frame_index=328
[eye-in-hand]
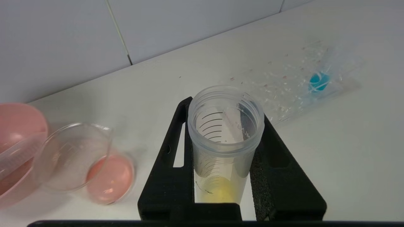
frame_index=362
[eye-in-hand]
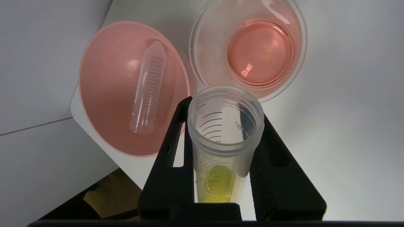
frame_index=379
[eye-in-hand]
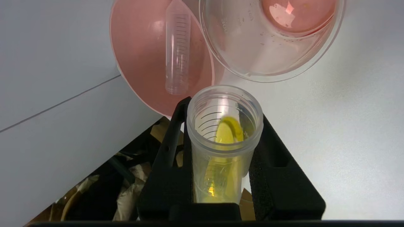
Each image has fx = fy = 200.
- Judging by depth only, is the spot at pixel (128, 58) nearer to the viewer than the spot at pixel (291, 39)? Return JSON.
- {"estimate": false}
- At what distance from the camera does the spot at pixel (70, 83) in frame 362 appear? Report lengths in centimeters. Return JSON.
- {"estimate_cm": 33.8}
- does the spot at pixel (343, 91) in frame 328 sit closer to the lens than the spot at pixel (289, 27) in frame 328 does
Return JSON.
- {"estimate": true}
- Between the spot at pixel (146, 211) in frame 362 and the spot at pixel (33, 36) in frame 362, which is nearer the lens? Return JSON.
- {"estimate": "spot at pixel (146, 211) in frame 362"}
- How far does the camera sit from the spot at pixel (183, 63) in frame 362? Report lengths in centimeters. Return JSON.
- {"estimate_cm": 19.7}
